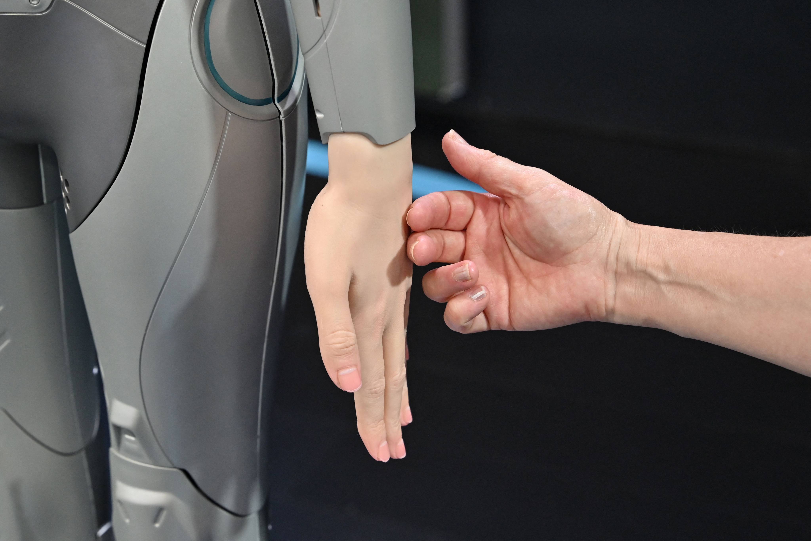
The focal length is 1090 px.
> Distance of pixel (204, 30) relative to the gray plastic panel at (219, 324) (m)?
About 0.18 meters
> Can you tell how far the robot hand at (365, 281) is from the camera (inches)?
About 27 inches
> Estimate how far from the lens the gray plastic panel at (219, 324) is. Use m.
About 0.69 meters
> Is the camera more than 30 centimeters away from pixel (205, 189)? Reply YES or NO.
YES
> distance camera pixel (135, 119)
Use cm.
About 65 centimeters
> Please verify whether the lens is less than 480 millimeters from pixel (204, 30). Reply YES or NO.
NO
